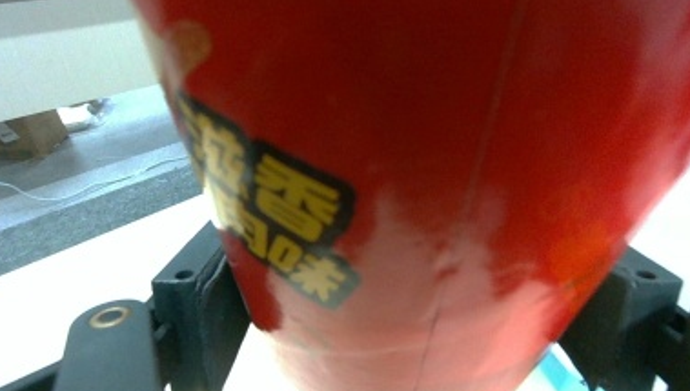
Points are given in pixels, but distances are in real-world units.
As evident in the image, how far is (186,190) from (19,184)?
61.6 centimetres

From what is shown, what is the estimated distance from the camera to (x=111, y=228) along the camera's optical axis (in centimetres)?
130.6

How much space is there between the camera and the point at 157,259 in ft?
1.289

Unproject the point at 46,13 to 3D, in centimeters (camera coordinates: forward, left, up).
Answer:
(115.6, 84.7, 51.7)

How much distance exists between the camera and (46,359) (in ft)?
1.029

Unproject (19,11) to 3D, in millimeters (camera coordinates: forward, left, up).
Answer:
(1121, 892, 504)

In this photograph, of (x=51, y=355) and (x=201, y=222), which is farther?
(x=201, y=222)

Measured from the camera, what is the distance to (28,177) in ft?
4.970

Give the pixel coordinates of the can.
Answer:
(448, 164)

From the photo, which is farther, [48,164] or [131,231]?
[48,164]

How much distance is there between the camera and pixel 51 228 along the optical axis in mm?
1309

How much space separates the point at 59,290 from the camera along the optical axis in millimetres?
364

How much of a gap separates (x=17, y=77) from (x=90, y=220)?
0.470 m

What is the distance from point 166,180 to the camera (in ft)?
4.935

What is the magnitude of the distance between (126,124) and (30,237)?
707 millimetres

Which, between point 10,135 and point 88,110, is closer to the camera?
point 10,135

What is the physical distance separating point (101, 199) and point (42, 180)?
0.285 meters

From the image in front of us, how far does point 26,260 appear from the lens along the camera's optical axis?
1.205 m
